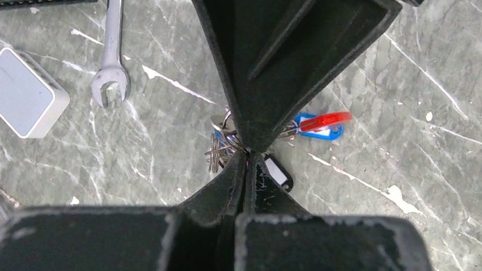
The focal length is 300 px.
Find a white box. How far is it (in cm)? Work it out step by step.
Position in the image: (24, 95)
Edges: (0, 116), (45, 71)
Size in the image = sqrt((45 - 0)^2 + (116 - 71)^2) = 64 px
Actual size: about 7.4 cm
Distance = focal length * actual size / size in the image = 300 * 7.4 / 64 = 34.7 cm
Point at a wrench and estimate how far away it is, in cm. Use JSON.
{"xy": [112, 74], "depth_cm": 34.6}
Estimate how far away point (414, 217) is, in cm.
27.9
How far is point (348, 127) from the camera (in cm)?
29.6
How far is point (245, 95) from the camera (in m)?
0.119
